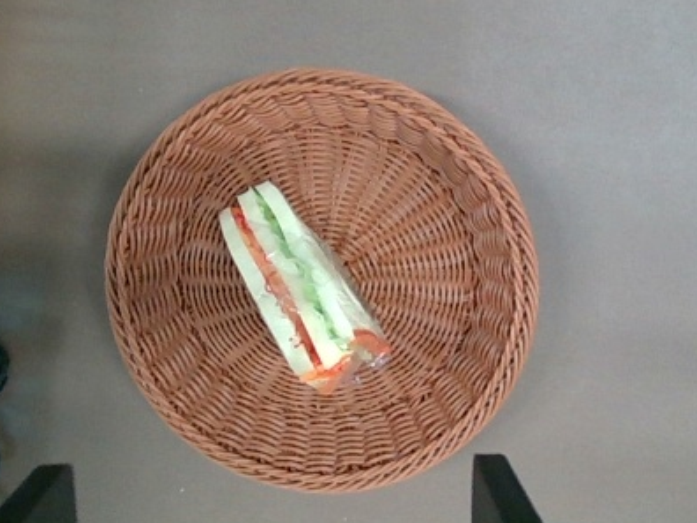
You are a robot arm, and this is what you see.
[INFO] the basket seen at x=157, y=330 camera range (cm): 50
